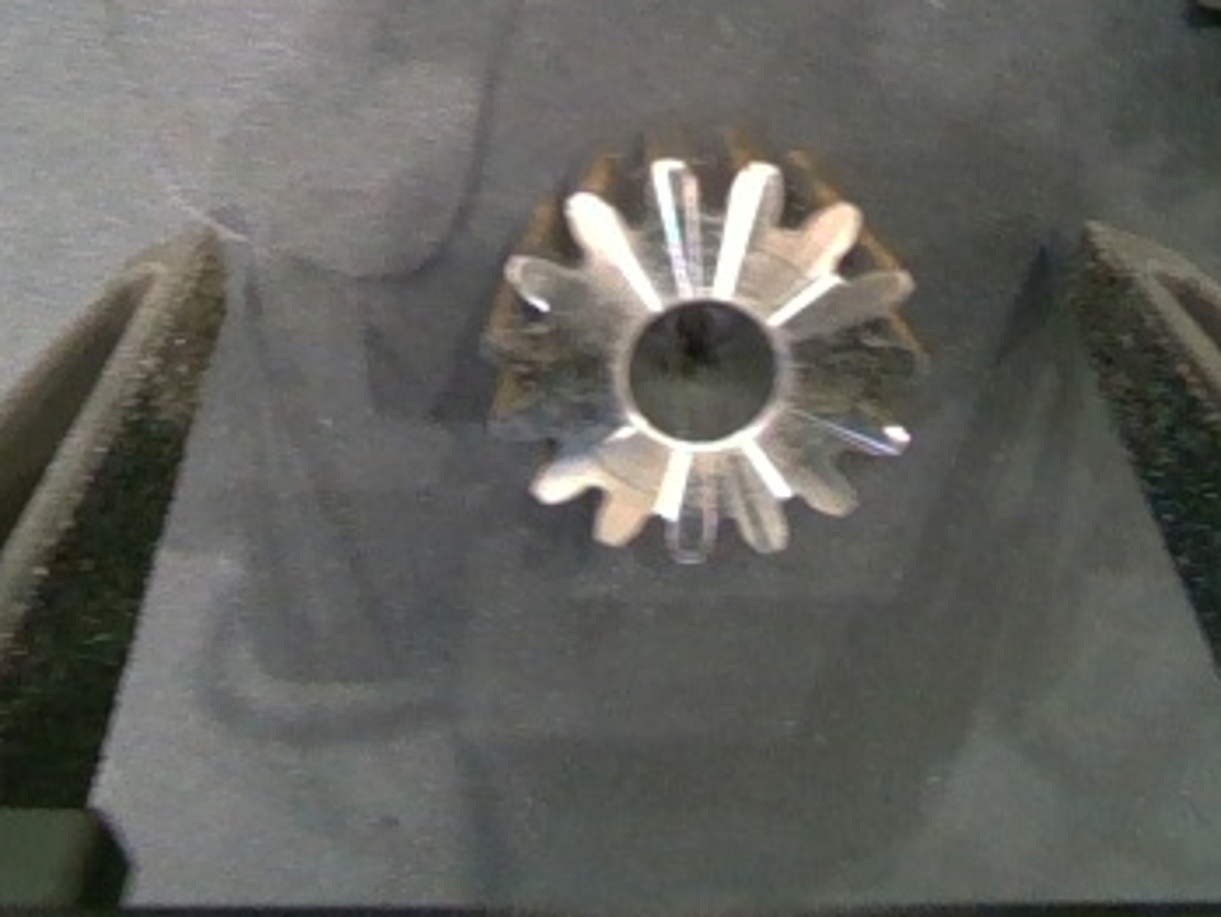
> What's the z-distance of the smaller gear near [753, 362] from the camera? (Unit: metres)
0.107 metres
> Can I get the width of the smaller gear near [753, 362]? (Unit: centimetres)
3.8 centimetres
